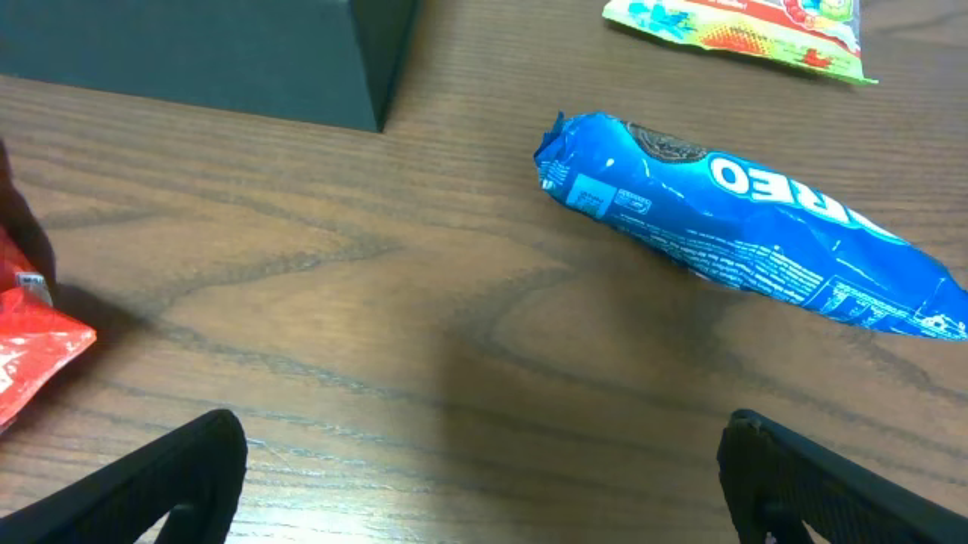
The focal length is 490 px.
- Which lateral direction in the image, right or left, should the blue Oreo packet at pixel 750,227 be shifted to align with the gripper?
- Left.
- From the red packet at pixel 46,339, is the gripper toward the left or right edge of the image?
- Right.
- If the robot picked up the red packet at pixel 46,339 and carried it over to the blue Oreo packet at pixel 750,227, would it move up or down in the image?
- Up.
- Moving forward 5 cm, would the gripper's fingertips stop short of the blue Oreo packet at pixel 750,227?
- Yes.
